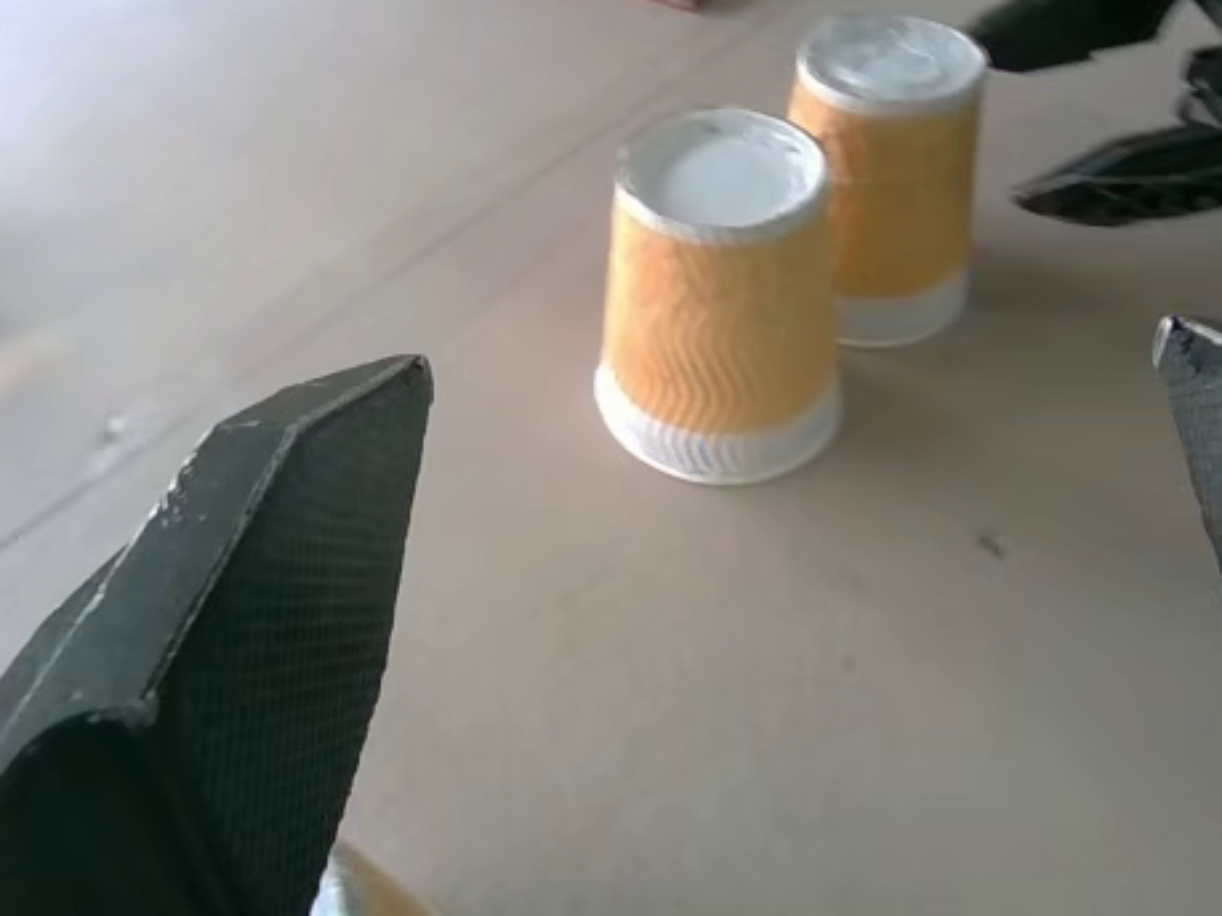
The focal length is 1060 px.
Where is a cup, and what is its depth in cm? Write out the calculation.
Location: (714, 382)
Opposite edges: (717, 110), (717, 483)
Apparent span = 483 - 110 = 373 px
Real span: about 10.4 cm
Depth = focal length * real span / apparent span = 1060 * 10.4 / 373 = 29.6 cm
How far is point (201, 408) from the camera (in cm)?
32.2
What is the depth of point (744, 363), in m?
0.282
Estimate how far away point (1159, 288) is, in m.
0.349
